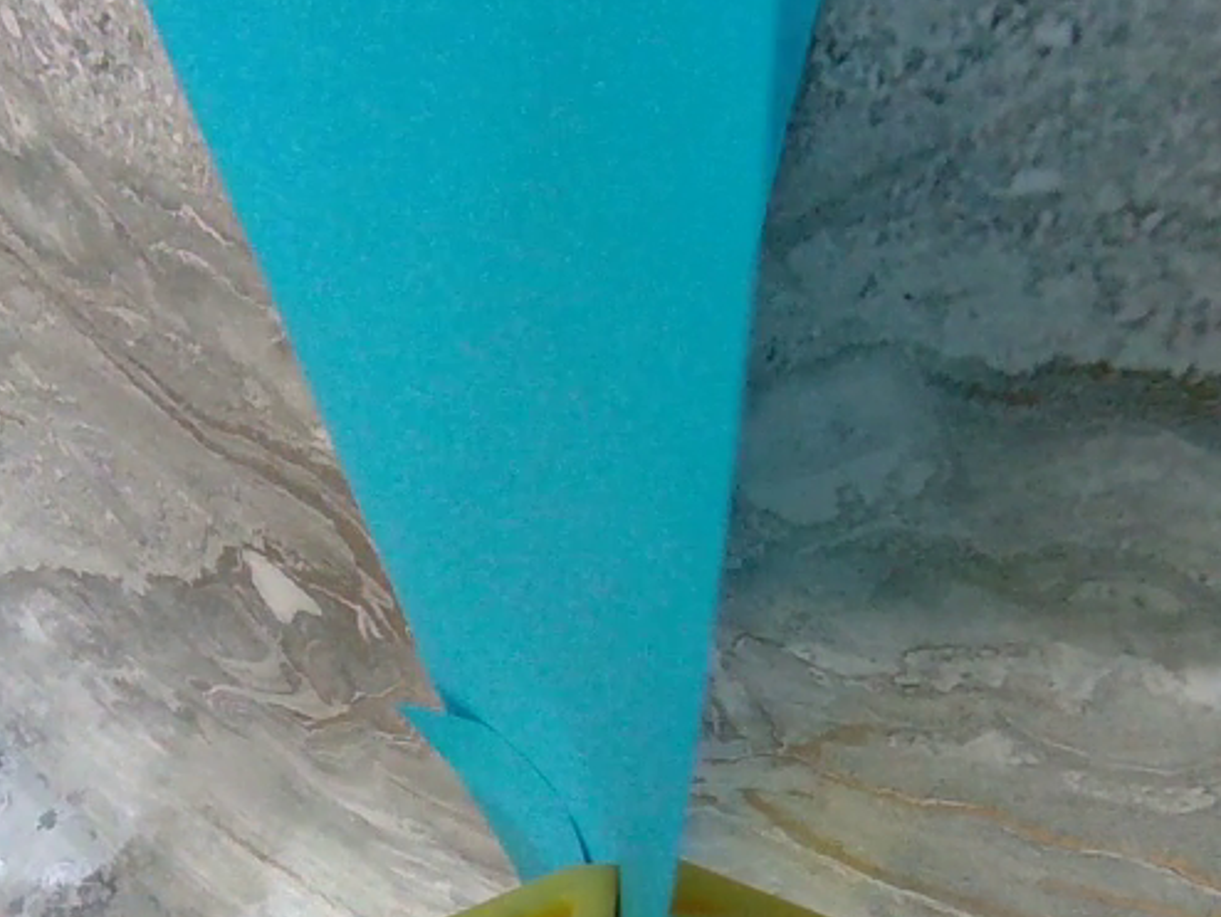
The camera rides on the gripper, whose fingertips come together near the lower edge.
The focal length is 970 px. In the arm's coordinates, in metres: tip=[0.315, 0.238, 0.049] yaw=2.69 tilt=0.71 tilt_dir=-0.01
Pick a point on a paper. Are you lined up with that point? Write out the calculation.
Paper: pixel (495, 156)
Where the gripper would land if lowered vertically: (797, 685)
Gap right in the picture ~ -0.033 m
Gap up in the picture ~ 0.057 m
Picture right, in the arm's axes = (cos(yaw), sin(yaw)) = (cos(2.69), sin(2.69)) = (-0.900, 0.436)
Picture up, in the arm's axes = (-sin(yaw), cos(yaw)) = (-0.436, -0.900)
Move = gap right * picture right + gap up * picture up = -0.033 * (-0.900, 0.436) + 0.057 * (-0.436, -0.900) = (0.005, -0.066) m
Target = tip + move = (0.315, 0.238) + (0.005, -0.066) = (0.320, 0.172) m
Distance to move = sqrt(0.005**2 + (-0.066)**2) = 0.066 m
Lined up (within 0.02 m)? 0.066 >= 0.02, so no
